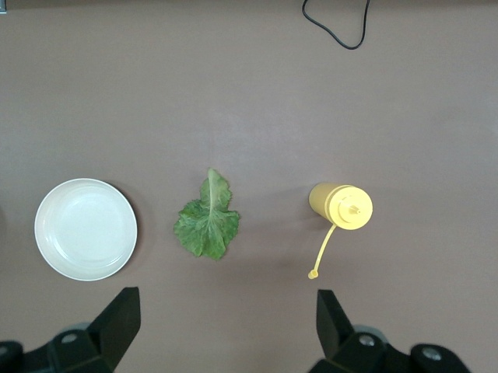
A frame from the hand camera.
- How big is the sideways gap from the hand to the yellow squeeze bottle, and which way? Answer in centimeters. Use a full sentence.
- The sideways correction needed to align the end effector with the yellow squeeze bottle is 14.4cm to the right.
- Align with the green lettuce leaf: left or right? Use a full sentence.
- To line up with the green lettuce leaf, the gripper must shift left.
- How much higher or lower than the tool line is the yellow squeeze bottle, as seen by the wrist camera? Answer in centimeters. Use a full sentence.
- Viewed through the wrist-mounted camera, the yellow squeeze bottle is displaced vertically from the gripper's boresight by 0.6cm up.
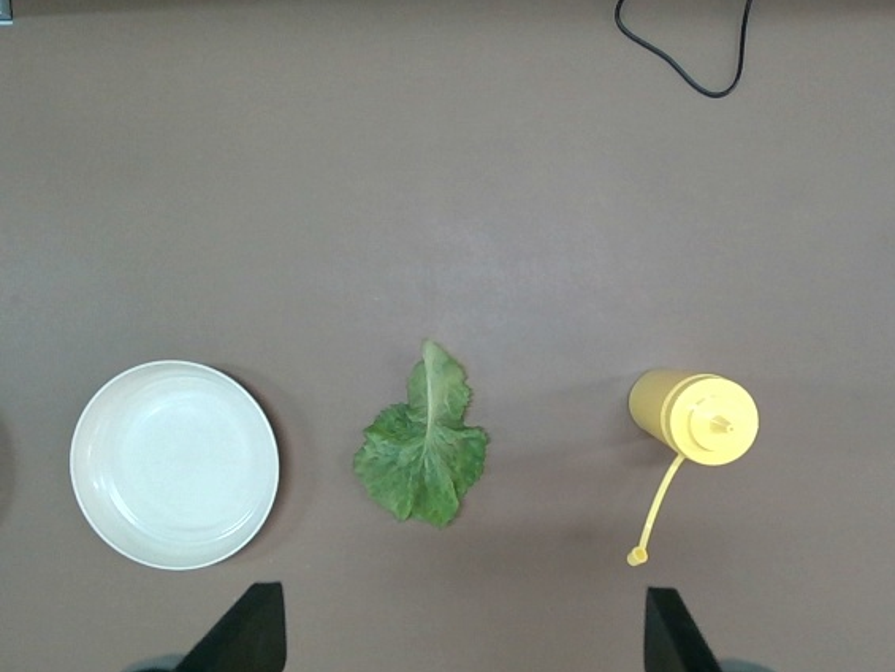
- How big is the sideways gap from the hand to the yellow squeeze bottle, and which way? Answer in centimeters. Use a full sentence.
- The sideways correction needed to align the end effector with the yellow squeeze bottle is 14.4cm to the right.
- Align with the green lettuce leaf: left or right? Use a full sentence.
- To line up with the green lettuce leaf, the gripper must shift left.
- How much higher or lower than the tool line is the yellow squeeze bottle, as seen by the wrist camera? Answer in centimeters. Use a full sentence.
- Viewed through the wrist-mounted camera, the yellow squeeze bottle is displaced vertically from the gripper's boresight by 0.6cm up.
